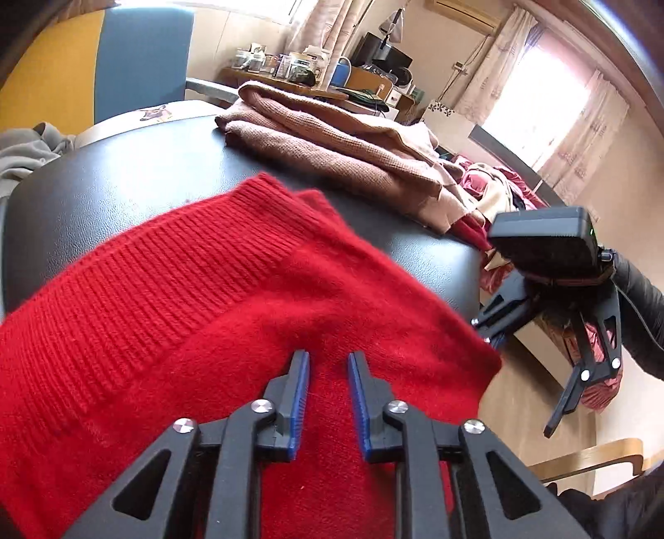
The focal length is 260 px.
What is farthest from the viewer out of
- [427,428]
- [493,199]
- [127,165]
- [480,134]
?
[480,134]

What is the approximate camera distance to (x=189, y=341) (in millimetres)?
108

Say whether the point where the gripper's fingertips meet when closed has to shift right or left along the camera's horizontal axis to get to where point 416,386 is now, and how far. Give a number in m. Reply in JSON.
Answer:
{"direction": "right", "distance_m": 0.052}

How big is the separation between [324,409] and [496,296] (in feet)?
0.601

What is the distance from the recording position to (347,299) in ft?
0.479

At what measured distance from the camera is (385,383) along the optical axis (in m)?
0.094

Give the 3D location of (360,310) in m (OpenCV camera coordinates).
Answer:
(0.019, 0.012, 0.145)

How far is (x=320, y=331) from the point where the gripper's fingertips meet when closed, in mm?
14

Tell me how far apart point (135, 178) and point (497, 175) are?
130.7 centimetres

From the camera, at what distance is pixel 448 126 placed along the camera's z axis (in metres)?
2.005

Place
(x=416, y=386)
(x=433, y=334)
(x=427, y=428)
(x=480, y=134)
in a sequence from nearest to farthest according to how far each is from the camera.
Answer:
(x=427, y=428) < (x=416, y=386) < (x=433, y=334) < (x=480, y=134)

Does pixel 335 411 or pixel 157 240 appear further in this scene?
pixel 157 240

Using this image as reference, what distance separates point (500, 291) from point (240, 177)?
0.292 meters

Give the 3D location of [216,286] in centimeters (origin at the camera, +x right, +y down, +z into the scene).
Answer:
(-6.0, -0.2, 13.1)

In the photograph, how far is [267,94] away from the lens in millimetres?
300

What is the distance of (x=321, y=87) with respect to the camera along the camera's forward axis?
1.012 m

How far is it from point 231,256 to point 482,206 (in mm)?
951

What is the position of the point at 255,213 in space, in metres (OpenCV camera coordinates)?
(-0.049, -0.052, 0.166)

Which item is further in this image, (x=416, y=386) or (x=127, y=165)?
(x=127, y=165)

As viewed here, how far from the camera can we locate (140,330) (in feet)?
0.334

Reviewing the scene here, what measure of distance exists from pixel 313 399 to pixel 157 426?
75mm

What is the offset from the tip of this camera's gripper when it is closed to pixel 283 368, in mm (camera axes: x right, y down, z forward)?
(-20, 2, -15)

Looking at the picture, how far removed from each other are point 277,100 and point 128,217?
279 mm

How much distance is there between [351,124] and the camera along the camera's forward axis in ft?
1.049

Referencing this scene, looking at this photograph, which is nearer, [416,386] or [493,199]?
[416,386]

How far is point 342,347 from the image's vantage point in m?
0.132

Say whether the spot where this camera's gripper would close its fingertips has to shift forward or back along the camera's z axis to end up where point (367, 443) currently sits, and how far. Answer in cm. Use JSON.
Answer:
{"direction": "back", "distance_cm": 6.4}
